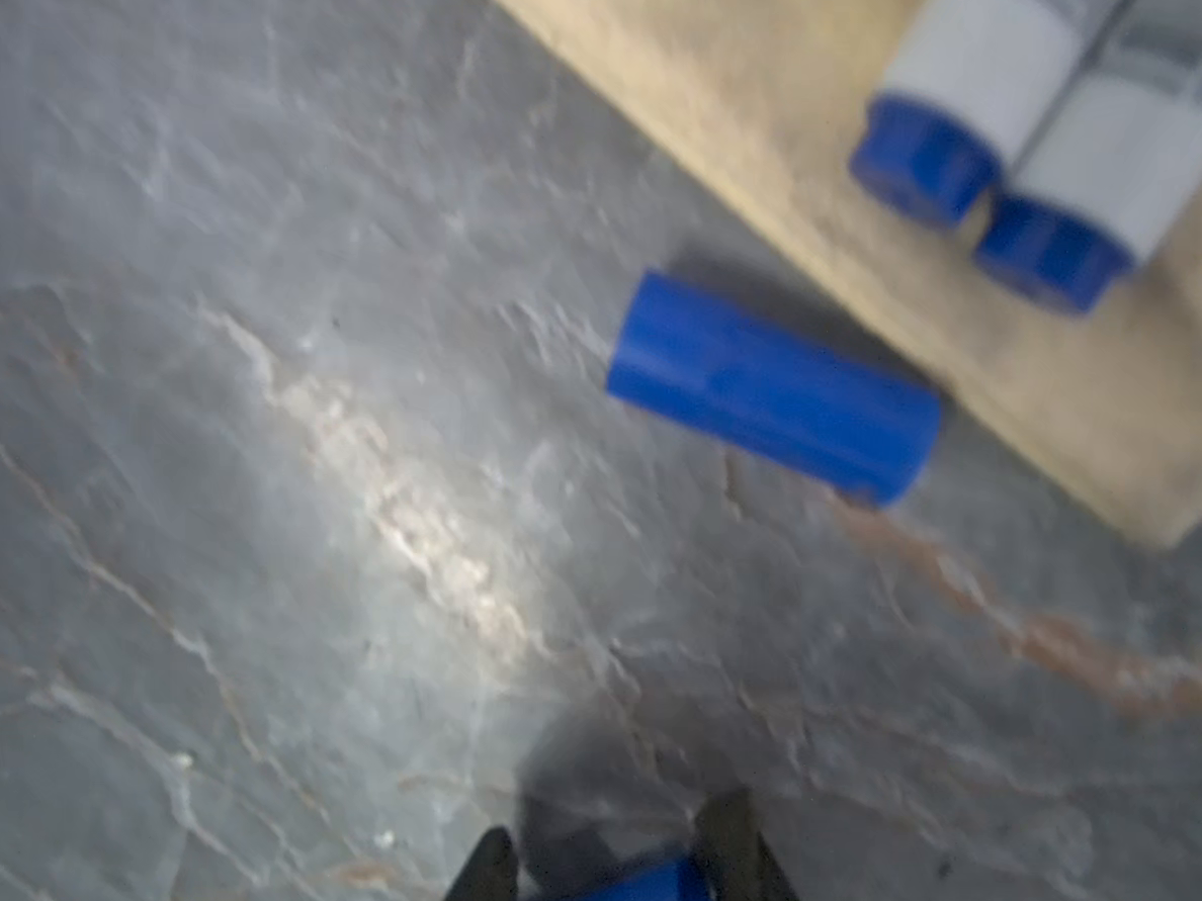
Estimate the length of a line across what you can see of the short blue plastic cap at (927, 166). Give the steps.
Physical size: about 1.2 cm
Edges: (867, 128), (978, 198)
Size in the image = sqrt((978 - 867)^2 + (198 - 128)^2) = 131 px
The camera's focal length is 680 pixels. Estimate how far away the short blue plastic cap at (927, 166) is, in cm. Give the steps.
Distance = focal length * physical size / size in the image = 680 * 1.2 / 131 = 6.2 cm
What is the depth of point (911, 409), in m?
0.07
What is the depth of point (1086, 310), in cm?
6.4
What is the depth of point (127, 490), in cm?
9.7
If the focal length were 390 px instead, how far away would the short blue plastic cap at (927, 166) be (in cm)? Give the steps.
Distance = focal length * physical size / size in the image = 390 * 1.2 / 131 = 3.6 cm
